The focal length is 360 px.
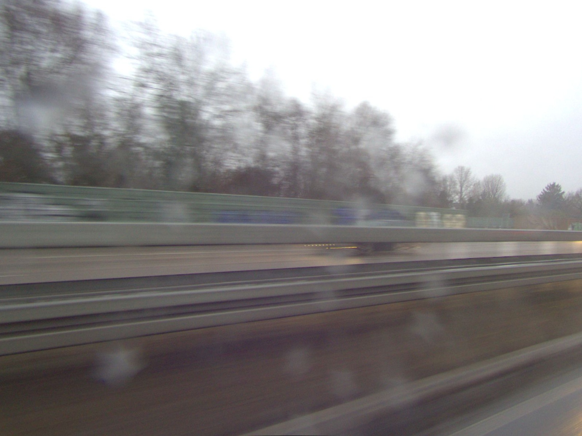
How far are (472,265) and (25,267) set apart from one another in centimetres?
538

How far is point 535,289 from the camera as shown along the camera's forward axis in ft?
22.8

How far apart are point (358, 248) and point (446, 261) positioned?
249cm

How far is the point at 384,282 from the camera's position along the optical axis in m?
3.97

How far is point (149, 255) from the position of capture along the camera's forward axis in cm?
288

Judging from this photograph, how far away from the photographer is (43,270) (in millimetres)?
2522

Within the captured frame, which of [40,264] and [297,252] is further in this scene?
[297,252]

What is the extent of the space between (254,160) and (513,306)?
2184 centimetres

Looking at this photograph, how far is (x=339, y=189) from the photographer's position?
23.9 meters

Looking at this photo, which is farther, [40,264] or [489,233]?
[489,233]

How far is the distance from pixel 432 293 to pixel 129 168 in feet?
82.9

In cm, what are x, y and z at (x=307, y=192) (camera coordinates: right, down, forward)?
(110, -160, 2362)

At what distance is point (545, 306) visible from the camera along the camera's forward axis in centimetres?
584

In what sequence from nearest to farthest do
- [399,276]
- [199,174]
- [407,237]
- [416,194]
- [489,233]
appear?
[399,276] < [407,237] < [489,233] < [199,174] < [416,194]

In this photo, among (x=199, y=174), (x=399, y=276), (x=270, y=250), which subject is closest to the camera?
(x=270, y=250)

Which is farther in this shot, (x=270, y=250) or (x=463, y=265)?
(x=463, y=265)

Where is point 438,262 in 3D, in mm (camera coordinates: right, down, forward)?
(2270, 655, 5477)

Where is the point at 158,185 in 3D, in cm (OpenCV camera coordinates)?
(-793, -184, 2145)

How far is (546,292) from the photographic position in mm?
6861

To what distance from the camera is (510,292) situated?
661cm

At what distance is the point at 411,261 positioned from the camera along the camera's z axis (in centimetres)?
517

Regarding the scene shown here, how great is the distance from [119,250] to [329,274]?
2.19 meters

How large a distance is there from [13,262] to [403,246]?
3778 mm
